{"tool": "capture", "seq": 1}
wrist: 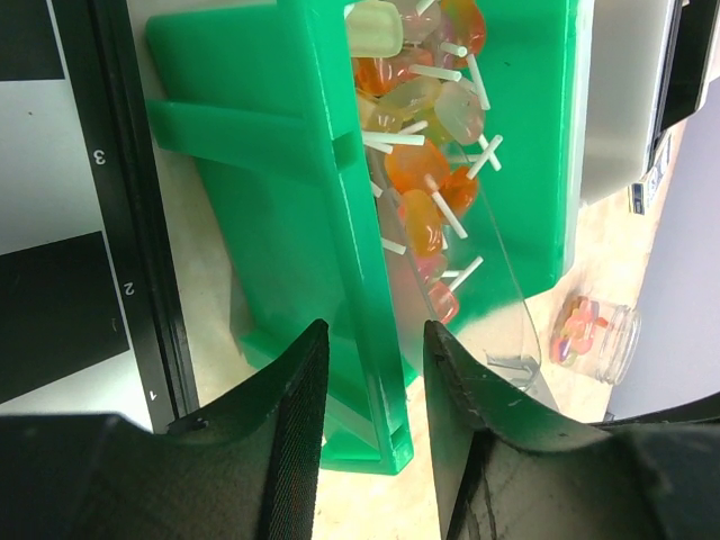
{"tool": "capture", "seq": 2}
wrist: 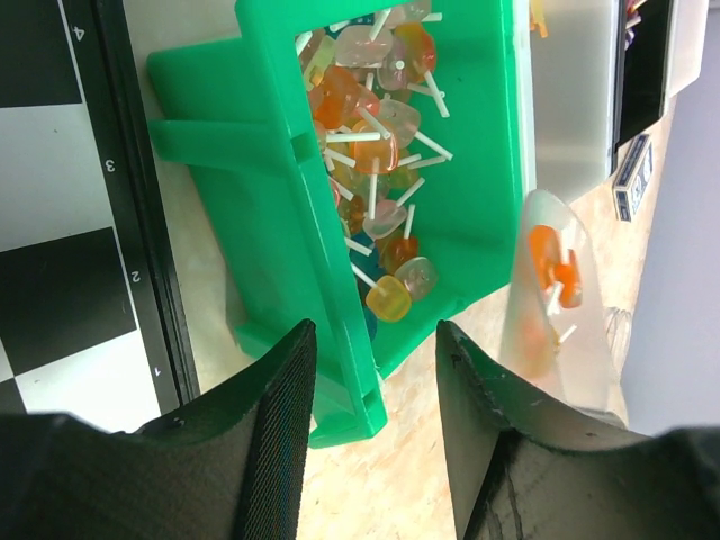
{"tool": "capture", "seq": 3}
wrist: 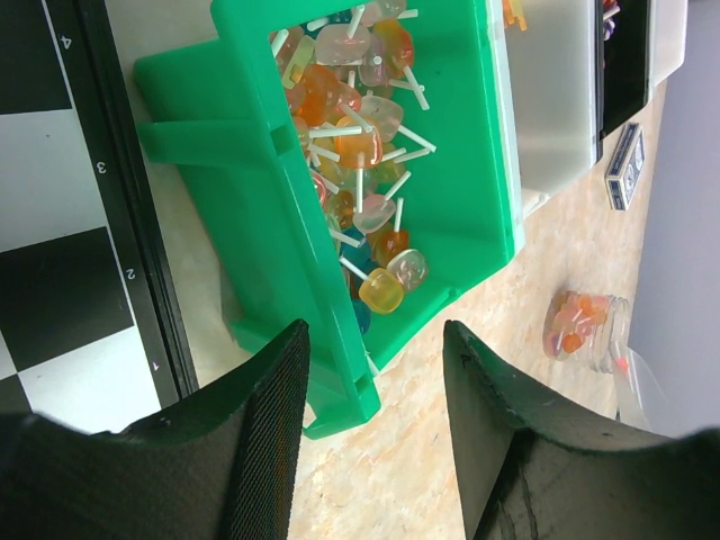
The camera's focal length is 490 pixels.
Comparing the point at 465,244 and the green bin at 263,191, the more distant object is the point at 465,244.
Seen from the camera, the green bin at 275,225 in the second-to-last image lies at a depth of 6.3 in.
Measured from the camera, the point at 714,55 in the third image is 28.5 in away.
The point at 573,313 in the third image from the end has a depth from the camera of 19.3 in.
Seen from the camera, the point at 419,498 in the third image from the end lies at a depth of 14.2 in.
